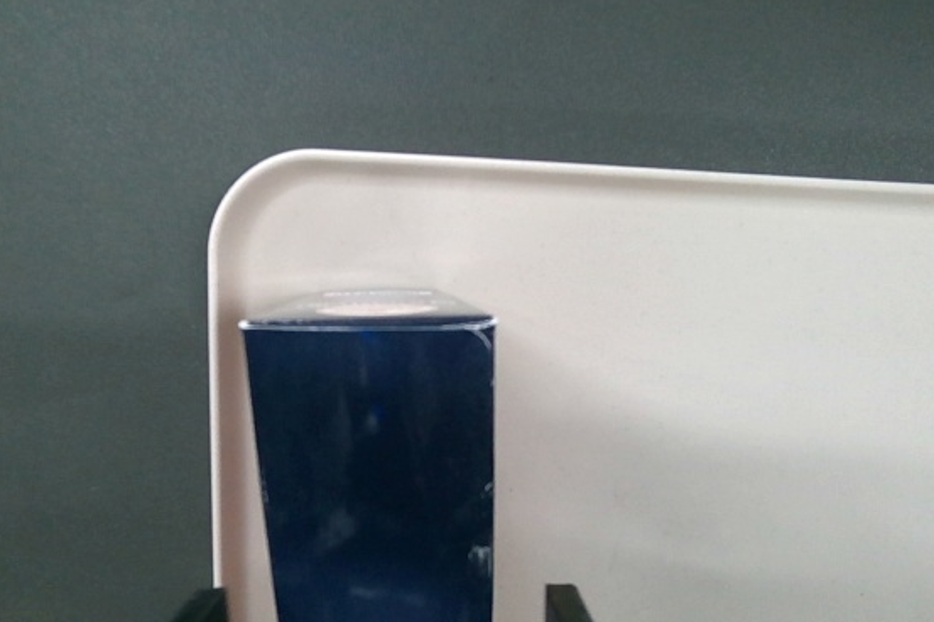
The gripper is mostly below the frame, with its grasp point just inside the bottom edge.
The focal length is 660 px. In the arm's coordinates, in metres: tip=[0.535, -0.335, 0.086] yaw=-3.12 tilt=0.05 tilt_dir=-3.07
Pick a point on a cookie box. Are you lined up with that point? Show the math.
Cookie box: at (372, 512)
Where the gripper would land: (380, 595)
Offset right in the picture ≈ 0.000 m
Offset up in the picture ≈ 0.039 m
Picture right, in the arm's axes = (cos(yaw), sin(yaw)) = (cos(-3.12), sin(-3.12)) = (-1.000, -0.022)
Picture up, in the arm's axes = (-sin(yaw), cos(yaw)) = (0.022, -1.000)
Move = offset right × picture right + offset up × picture up = 0.000 × (-1.000, -0.022) + 0.039 × (0.022, -1.000) = (0.001, -0.039) m
New position = tip + move = (0.535, -0.335) + (0.001, -0.039) = (0.536, -0.374) m
Length of the move = √(0.001² + (-0.039)²) = 0.039 m
Lined up (within 0.02 m)? 0.039 ≥ 0.02, so no
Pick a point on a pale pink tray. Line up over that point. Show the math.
Pale pink tray: at (728, 394)
Where the gripper would land: (380, 595)
Offset right in the picture ≈ 0.127 m
Offset up in the picture ≈ 0.034 m
Picture right, in the arm's axes = (cos(yaw), sin(yaw)) = (cos(-3.12), sin(-3.12)) = (-1.000, -0.022)
Picture up, in the arm's axes = (-sin(yaw), cos(yaw)) = (0.022, -1.000)
Move = offset right × picture right + offset up × picture up = 0.127 × (-1.000, -0.022) + 0.034 × (0.022, -1.000) = (-0.126, -0.037) m
New position = tip + move = (0.535, -0.335) + (-0.126, -0.037) = (0.409, -0.372) m
Length of the move = √((-0.126)² + (-0.037)²) = 0.131 m
Lined up before the move (within 0.02 m)? 0.131 ≥ 0.02, so no
